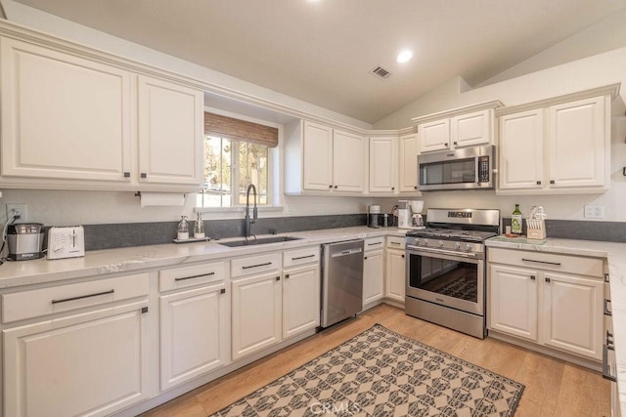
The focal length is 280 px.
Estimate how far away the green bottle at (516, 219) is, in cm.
282.2
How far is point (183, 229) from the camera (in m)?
2.268
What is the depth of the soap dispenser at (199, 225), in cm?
236.5
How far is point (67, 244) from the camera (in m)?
1.662
